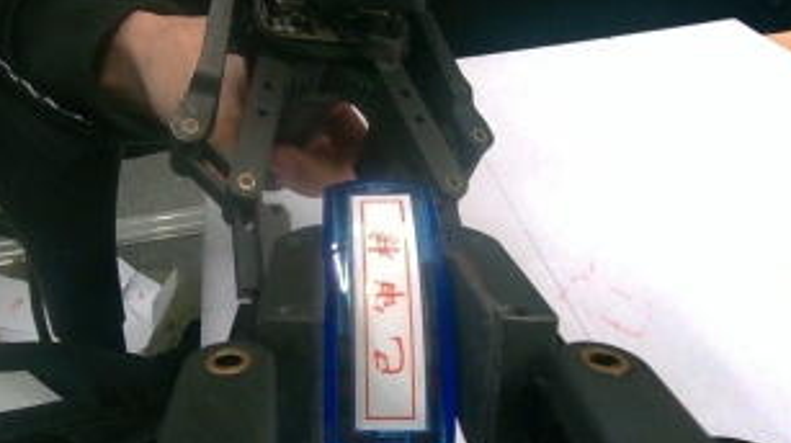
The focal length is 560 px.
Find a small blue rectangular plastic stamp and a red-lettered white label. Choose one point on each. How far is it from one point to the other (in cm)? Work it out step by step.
Small blue rectangular plastic stamp: at (387, 292), depth ≈ 9.0 cm
Red-lettered white label: at (390, 377), depth ≈ 8.6 cm
Offset across the image ≈ 1.3 cm
Depth offset = 9.0 − 8.6 = 0.4 cm
Distance = √(offset across the image² + depth offset²) = √(1.3² + 0.4²) = 1.4 cm
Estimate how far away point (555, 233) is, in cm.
33.9
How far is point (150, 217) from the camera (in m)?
1.389
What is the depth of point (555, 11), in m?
0.715
